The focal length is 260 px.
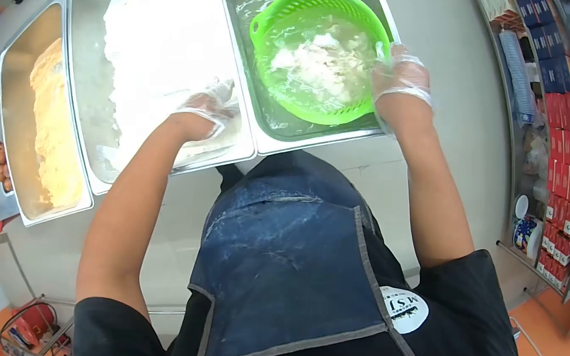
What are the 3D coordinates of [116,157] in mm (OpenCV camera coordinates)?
(-351, -53, 461)

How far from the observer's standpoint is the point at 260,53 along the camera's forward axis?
403 mm

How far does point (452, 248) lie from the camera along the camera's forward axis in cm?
30.4

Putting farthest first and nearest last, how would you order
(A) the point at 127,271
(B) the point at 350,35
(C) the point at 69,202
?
(C) the point at 69,202, (B) the point at 350,35, (A) the point at 127,271

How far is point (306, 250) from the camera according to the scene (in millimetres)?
316

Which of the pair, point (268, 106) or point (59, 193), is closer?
point (268, 106)

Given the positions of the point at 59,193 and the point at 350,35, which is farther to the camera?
the point at 59,193

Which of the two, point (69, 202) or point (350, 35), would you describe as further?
point (69, 202)

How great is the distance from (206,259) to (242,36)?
37.3 centimetres

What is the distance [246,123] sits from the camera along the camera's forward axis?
1.207 ft

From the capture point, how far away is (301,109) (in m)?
0.423

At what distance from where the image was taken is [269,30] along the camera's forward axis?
38.5cm

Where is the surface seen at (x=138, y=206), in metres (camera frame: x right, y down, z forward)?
(-0.172, 0.030, 0.267)

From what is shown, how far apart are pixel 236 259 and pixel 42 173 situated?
0.641m

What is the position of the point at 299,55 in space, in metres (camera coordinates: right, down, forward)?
(0.030, -0.207, 0.399)

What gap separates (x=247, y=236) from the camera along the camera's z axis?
37.0 cm

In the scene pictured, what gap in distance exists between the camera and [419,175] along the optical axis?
30.6 centimetres

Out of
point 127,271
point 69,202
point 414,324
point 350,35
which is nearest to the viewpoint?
point 414,324

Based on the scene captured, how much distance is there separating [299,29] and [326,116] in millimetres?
156

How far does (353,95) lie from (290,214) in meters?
0.227

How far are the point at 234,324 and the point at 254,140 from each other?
0.252 metres

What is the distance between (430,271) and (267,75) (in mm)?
400

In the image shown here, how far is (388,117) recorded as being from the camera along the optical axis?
305mm
